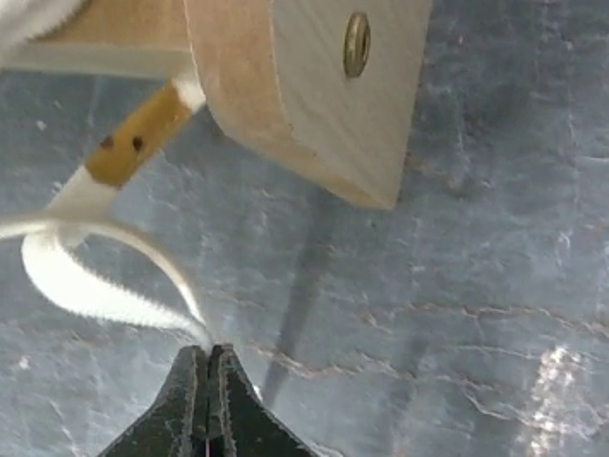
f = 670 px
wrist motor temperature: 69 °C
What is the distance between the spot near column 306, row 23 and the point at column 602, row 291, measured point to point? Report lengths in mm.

147mm

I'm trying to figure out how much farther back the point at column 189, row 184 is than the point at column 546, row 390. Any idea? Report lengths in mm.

34mm

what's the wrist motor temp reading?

The wrist motor is at 69 °C.

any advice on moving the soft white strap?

Pull it slowly and gently so it doesn't snag or drag the wooden piece along.

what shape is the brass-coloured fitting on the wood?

round

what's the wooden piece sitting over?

a dark grey veined surface

